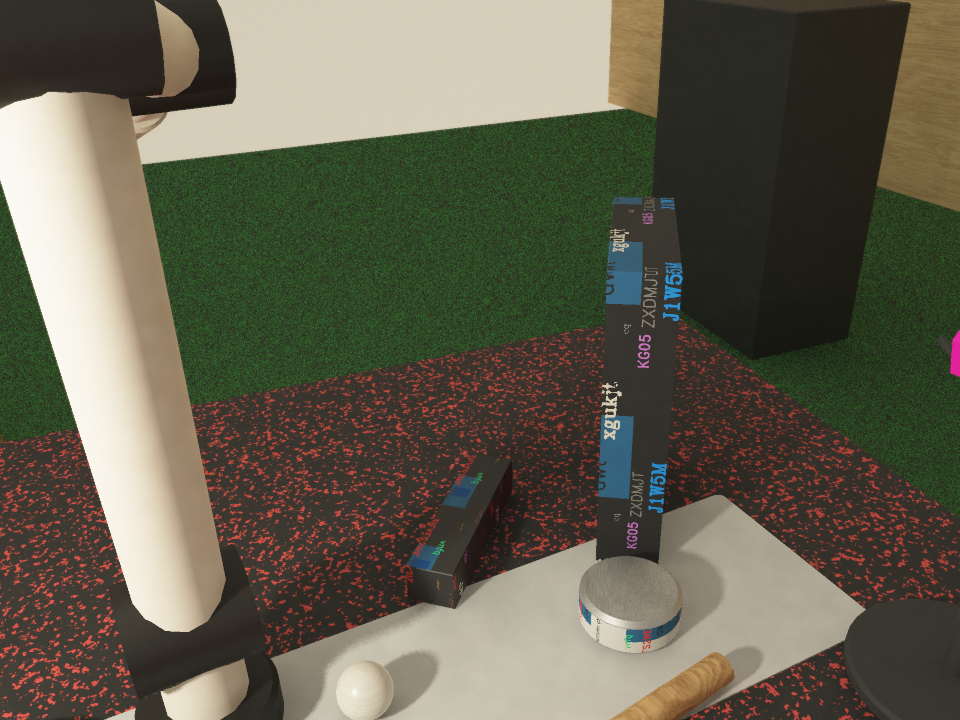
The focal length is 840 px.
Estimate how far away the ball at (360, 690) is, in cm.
61.9
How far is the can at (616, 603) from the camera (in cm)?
67.5
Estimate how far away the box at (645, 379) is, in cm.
67.2
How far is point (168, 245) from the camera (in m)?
3.40
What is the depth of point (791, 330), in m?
2.38
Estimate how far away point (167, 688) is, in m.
0.57
